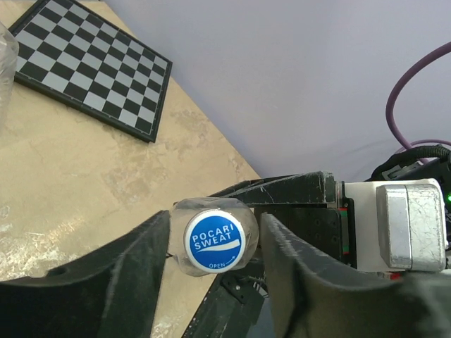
How wide does the hand have to open to take the round blue-topped cap at (215, 239)? Answer in mm. Approx. 29 millimeters.
Depth reading at the round blue-topped cap at (215, 239)? Answer in mm. Approx. 128 millimeters.
